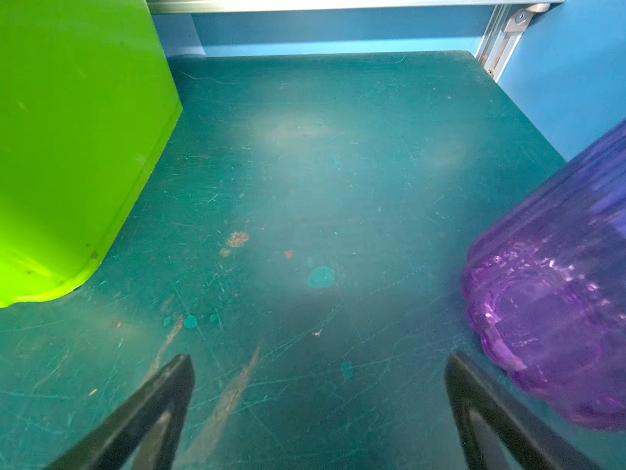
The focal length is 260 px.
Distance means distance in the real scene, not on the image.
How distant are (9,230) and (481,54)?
51.1 cm

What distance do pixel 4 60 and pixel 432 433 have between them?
262mm

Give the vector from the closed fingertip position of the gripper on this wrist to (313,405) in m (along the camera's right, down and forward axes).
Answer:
(0.001, 0.039, 0.047)

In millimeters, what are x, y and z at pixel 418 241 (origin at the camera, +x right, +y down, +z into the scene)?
(79, 4, 199)

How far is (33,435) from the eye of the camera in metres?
0.137

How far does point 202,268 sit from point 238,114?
6.84 inches

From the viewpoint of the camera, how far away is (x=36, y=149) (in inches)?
5.29

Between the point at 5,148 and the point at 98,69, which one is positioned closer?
the point at 5,148

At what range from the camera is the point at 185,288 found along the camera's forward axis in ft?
0.582

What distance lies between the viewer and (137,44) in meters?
0.200

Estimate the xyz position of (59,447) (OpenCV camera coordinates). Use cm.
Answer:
(-12.2, 9.6, 13.4)

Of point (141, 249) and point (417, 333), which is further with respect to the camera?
point (141, 249)

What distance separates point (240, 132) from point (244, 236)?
0.401 feet

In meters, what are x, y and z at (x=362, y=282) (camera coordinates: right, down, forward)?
(0.033, 0.030, 0.181)

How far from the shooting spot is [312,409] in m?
0.143

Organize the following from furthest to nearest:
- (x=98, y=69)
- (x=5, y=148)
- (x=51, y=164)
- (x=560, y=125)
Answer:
(x=560, y=125) > (x=98, y=69) > (x=51, y=164) > (x=5, y=148)

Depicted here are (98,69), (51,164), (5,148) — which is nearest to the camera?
(5,148)

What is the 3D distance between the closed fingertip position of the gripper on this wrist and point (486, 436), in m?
0.056

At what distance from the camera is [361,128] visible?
27.1cm

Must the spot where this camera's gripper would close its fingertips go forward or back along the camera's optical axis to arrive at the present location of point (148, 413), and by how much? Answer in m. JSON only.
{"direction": "back", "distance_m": 0.023}

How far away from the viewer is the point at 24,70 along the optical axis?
12.4 cm

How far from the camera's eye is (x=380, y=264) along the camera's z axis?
0.188 m

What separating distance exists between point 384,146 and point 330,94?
10.2 cm

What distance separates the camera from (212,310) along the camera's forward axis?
0.170m

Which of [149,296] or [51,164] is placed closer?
[51,164]

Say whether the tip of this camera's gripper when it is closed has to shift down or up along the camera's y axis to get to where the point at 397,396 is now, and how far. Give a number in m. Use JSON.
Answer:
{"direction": "down", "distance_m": 0.037}

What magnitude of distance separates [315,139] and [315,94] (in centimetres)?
8.1
